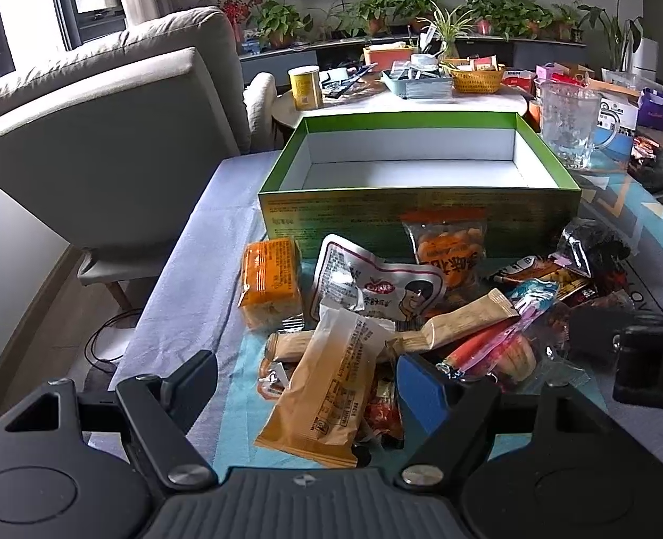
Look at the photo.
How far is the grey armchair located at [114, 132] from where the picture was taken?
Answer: 61.2 cm
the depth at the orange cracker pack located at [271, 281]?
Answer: 28.9 cm
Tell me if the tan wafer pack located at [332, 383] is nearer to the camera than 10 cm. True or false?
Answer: false
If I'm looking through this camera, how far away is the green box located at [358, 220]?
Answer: 33.2 cm
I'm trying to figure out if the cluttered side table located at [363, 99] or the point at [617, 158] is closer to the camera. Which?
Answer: the point at [617, 158]
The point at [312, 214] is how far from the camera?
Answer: 33.4 cm
